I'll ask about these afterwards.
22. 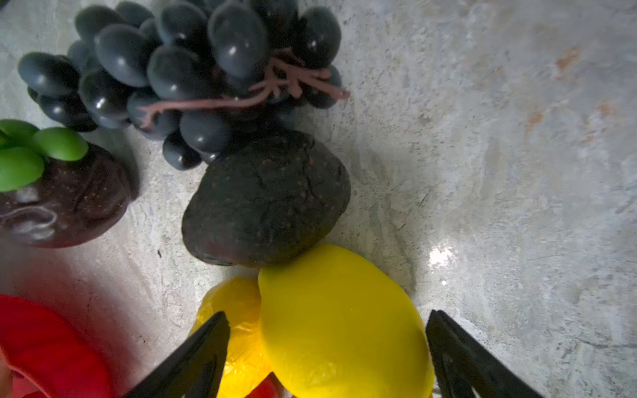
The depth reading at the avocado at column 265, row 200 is 81 mm.
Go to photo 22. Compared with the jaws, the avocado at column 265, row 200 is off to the left.
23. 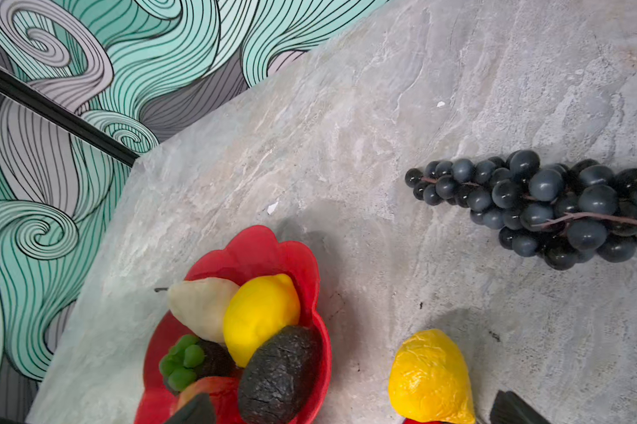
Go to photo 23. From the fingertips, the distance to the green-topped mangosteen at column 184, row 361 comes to 256 mm.
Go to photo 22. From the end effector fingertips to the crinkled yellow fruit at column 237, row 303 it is 52 mm.
